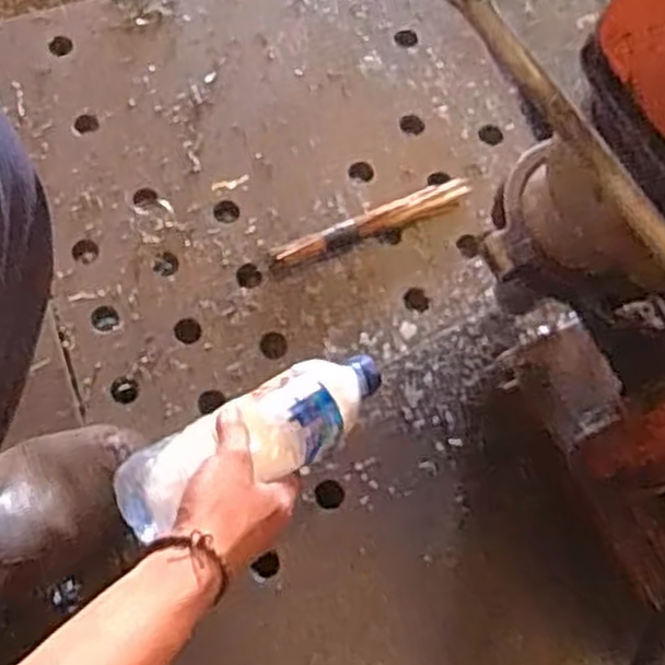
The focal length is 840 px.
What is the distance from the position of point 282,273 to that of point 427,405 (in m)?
0.173

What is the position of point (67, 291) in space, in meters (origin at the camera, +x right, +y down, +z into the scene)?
(-0.244, -0.037, 0.735)

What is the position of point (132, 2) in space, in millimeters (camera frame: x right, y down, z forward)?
(-210, -345, 832)

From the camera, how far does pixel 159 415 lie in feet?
2.332

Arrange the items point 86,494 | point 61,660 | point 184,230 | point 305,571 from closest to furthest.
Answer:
point 61,660, point 86,494, point 305,571, point 184,230

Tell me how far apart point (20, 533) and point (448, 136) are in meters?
0.541

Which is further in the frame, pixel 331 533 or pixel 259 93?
pixel 259 93

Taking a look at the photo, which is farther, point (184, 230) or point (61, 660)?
point (184, 230)

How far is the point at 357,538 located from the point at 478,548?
3.83 inches

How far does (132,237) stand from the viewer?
0.762 m

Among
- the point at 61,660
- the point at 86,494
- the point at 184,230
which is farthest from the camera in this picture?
the point at 184,230

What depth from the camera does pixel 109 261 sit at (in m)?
0.751

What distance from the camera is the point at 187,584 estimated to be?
469mm

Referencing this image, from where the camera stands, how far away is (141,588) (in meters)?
0.470

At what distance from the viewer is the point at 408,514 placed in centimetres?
71.9

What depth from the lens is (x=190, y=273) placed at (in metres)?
0.761

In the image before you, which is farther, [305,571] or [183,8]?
[183,8]

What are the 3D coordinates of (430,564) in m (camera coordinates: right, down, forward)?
(0.074, 0.186, 0.708)

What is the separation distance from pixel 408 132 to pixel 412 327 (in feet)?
0.662

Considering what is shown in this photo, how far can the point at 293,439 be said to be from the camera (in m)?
0.599

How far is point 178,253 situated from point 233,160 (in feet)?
0.362

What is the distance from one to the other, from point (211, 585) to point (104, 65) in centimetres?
56.0

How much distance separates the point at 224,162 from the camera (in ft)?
2.615
